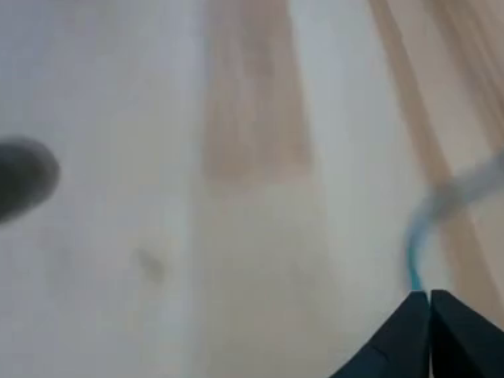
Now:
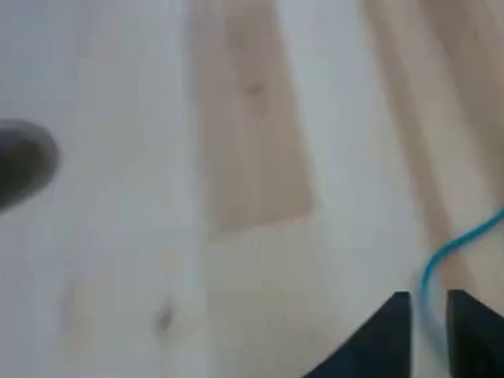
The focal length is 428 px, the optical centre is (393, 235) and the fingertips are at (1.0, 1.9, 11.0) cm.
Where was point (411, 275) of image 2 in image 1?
[407, 215]
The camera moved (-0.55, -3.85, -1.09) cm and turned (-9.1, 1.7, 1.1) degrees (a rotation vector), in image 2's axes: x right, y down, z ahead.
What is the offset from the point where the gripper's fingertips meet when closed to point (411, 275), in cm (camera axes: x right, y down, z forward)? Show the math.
In image 1: (407, 215)
Lens distortion: small
Corrected for the turn = (407, 215) rotated by (9.1, -1.7, -1.1) degrees = (393, 146)
Parallax in y = 146 - 275 = -129 px
Pixels from centre = 146 - 235 = -89 px
Depth = (focal length * move down - pixels from centre * move ahead) / parallax = (428 * (-3.85) - (-89) * (-1.09)) / (-129) = (-1647.8 - 97.01) / (-129) = -1744.81 / (-129) = 13.5 cm
Right of the camera = (x - centre x) * depth / focal length = (411 - 393) * 13.5 / 428 = 0.6 cm
Down from the camera = (y - centre y) * depth / focal length = (275 - 235) * 13.5 / 428 = 1.3 cm
Offset = (right, down, depth) - fingertips = (0.6, 1.3, 13.5) - (1.0, 1.9, 11.0) = (-0.4, -0.6, 2.5) cm
Between the fingers? no
